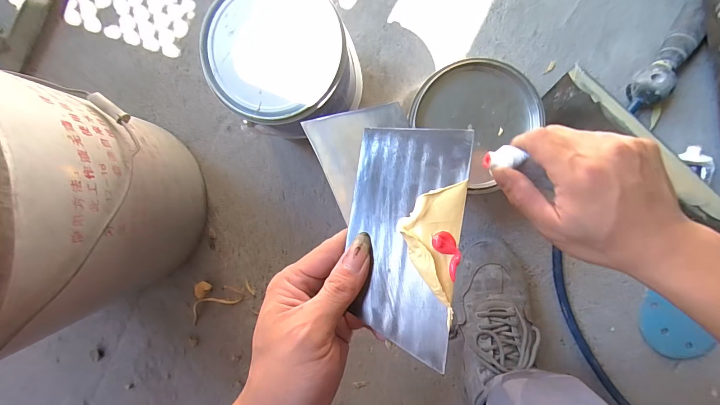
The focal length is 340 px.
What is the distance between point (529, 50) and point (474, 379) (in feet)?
1.457

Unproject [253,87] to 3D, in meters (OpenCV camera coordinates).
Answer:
(-0.109, -0.118, 0.349)

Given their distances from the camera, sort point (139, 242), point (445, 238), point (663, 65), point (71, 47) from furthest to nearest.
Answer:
point (71, 47) > point (663, 65) > point (139, 242) > point (445, 238)

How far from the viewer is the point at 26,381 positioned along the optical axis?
55.3 cm

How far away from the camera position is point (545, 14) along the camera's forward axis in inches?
18.32

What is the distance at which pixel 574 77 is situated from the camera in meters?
0.445

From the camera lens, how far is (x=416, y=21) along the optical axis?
487 millimetres

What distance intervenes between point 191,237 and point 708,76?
72.5cm

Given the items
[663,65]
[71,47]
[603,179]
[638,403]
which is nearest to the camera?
[603,179]

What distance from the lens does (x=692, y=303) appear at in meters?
0.226

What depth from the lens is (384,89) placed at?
0.493m

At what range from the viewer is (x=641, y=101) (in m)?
0.434

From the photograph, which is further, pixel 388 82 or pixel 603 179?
pixel 388 82

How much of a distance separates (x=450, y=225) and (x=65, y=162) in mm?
320

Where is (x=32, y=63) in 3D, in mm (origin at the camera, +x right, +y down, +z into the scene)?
(-529, -225, 550)

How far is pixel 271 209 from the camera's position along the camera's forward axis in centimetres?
51.9

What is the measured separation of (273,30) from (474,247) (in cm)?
35.8

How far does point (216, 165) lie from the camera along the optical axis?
52.4cm

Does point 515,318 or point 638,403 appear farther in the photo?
point 638,403

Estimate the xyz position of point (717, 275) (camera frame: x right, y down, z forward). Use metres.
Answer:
(0.231, 0.047, 0.220)

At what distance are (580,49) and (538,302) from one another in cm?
35.7

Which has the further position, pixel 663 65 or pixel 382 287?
pixel 663 65

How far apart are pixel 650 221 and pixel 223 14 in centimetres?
41.4
